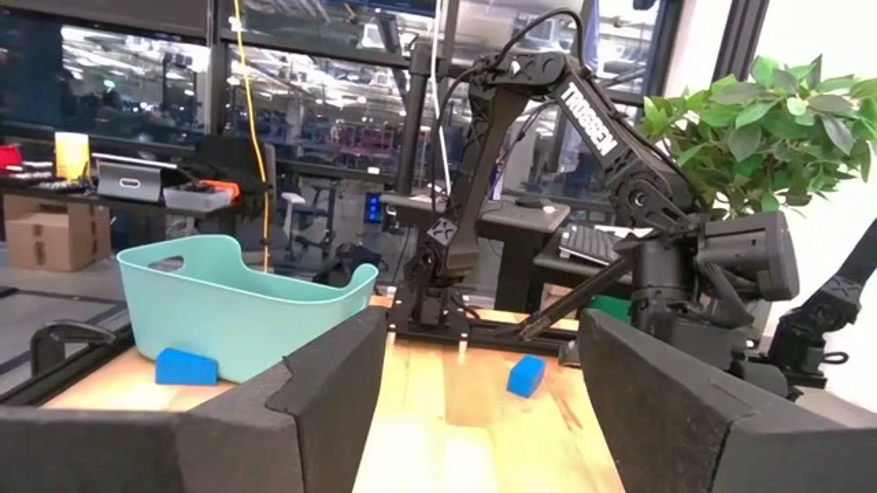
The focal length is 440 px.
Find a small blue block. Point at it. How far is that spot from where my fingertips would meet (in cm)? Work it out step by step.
Where the fingertips would meet: at (483, 328), depth ≈ 11.0 cm
Small blue block: at (184, 369), depth ≈ 46.7 cm
Ahead = object depth − fingertip depth = 46.7 − 11.0 = 35.7 cm
Right of the fingertips ≈ -28.4 cm
Down from the fingertips ≈ 10.6 cm
Straight-line distance = √(ahead² + right² + down²) = √(35.7² + (-28.4)² + 10.6²) = 46.8 cm
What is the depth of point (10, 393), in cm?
39.2
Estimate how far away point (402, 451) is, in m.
0.42
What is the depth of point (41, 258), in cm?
278.7
